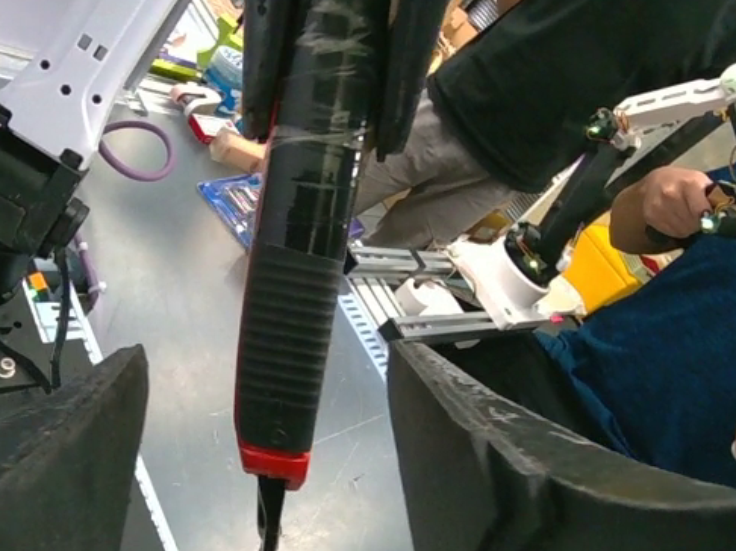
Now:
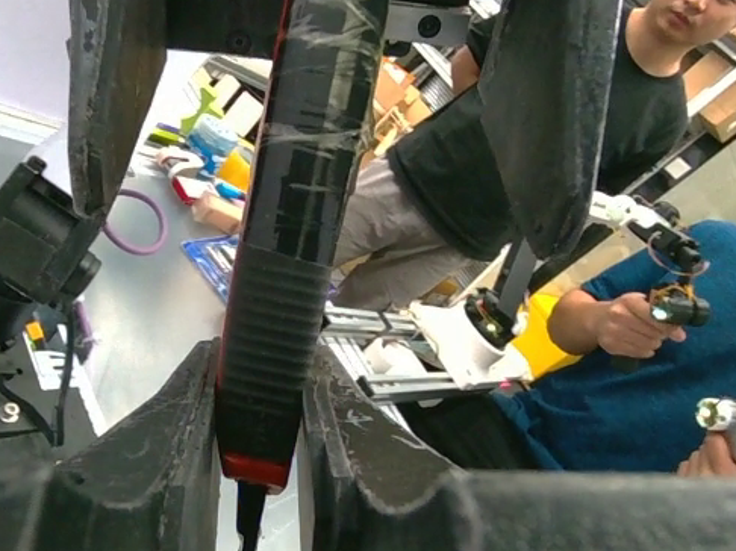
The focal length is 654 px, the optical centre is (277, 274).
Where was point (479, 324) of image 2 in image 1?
[520, 261]
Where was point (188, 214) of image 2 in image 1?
[205, 153]
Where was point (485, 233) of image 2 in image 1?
[532, 164]
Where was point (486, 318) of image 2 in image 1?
[528, 254]
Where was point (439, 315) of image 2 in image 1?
[478, 252]
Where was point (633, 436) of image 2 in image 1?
[687, 376]
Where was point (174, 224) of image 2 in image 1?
[189, 163]
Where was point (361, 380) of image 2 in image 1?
[392, 324]
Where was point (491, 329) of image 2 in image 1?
[533, 265]
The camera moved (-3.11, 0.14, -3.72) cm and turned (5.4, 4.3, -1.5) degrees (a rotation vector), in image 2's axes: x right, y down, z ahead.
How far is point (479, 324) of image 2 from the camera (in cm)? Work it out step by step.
Match in image 1: (520, 261)
Lens distortion: small
Without the rotation = (520, 261) rotated by (-5.4, -4.3, 1.5) degrees = (466, 328)
Disparity in x = 466 − 479 = -13 px
Pixels from centre = 466 − 277 = 189 px
Depth = (focal length × move right − pixels from centre × move ahead) / disparity = (654 × (-3.11) − 189 × (-3.72)) / (-13) = (-2033.94 − (-703.08)) / (-13) = -1330.86 / (-13) = 102.4 cm
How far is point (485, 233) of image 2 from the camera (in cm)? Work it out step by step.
Match in image 1: (532, 164)
Lens distortion: small
Without the rotation = (532, 164) rotated by (-5.4, -4.3, 1.5) degrees = (476, 234)
Disparity in x = 476 − 485 = -9 px, too small to triangulate
Estimated depth ≈ 156.7 cm
